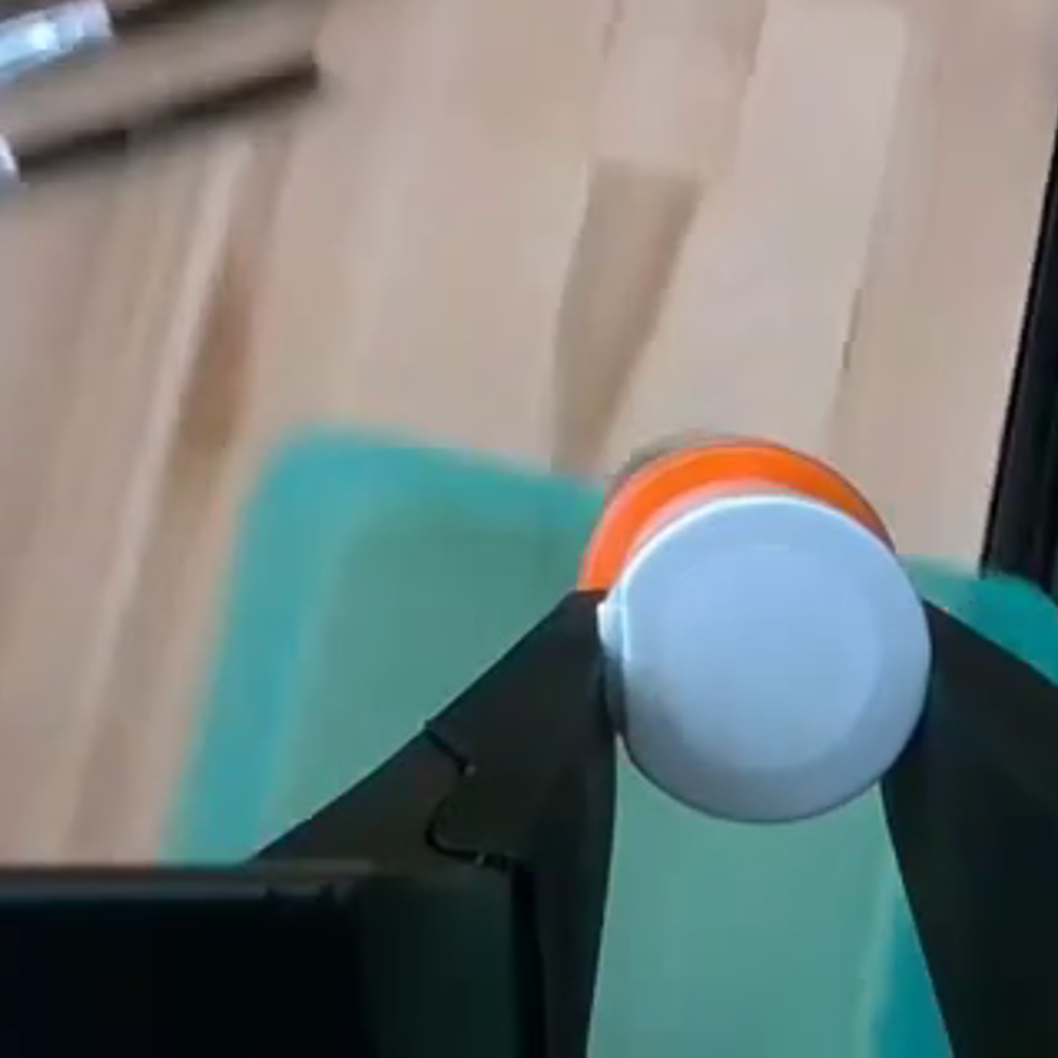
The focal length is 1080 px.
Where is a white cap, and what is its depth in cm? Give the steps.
Position in the image: (767, 645)
Edge pixels: (739, 498), (797, 818)
Size in pixels = sqrt((797 - 739)^2 + (818 - 498)^2) = 325 px
True size: about 2.7 cm
Depth = focal length * true size / size in pixels = 1080 * 2.7 / 325 = 9.0 cm
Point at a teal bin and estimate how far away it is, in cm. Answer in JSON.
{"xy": [406, 562], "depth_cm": 29.5}
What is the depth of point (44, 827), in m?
0.278
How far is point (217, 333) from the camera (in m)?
0.294
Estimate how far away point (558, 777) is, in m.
0.071
